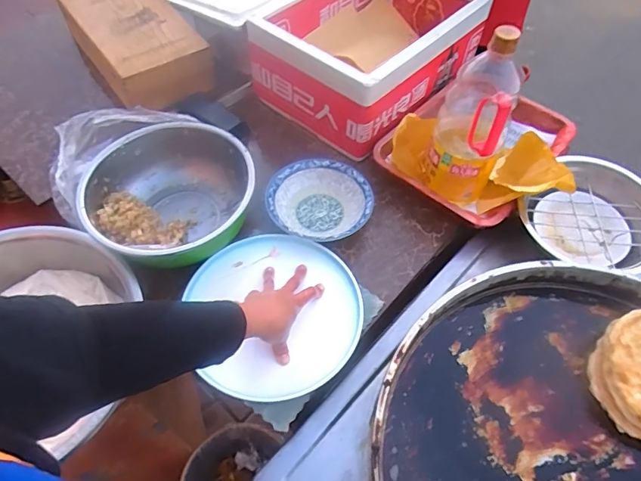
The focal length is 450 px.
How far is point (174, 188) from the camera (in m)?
0.68
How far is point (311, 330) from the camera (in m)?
0.64
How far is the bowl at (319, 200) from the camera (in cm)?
75.9
